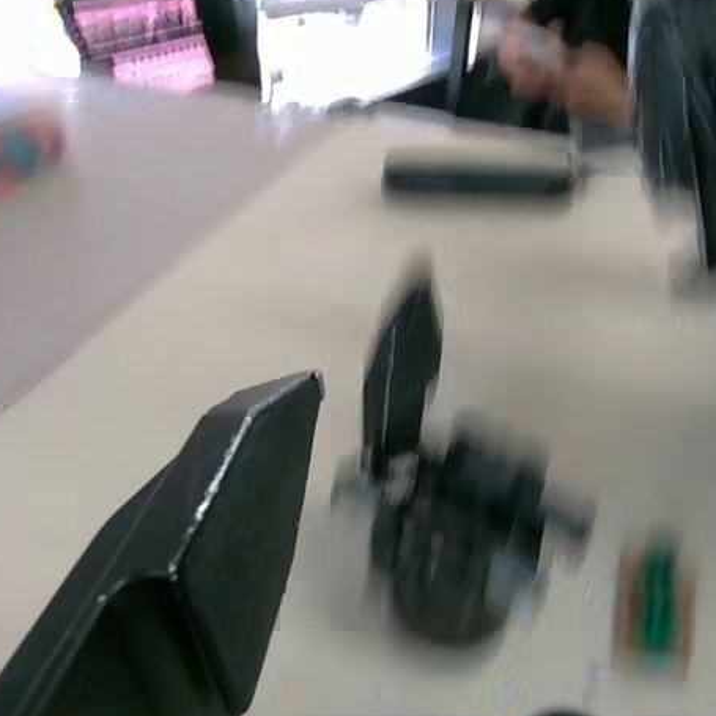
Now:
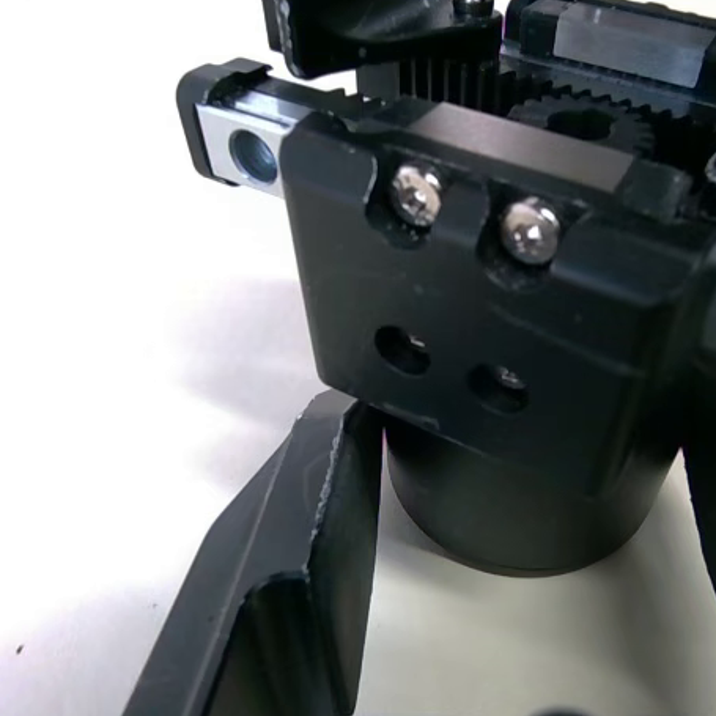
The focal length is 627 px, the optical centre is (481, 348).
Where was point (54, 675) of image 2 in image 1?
[286, 662]
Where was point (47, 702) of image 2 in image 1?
[285, 671]
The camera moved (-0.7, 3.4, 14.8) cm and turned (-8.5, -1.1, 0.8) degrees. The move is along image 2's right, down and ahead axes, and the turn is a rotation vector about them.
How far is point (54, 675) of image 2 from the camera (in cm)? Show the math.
Same point in image 1: (286, 662)
Lens distortion: too large to triangulate
Estimated depth: about 7.8 cm
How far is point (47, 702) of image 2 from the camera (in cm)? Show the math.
Same point in image 1: (285, 671)
Lens distortion: too large to triangulate
Estimated depth: about 7.6 cm
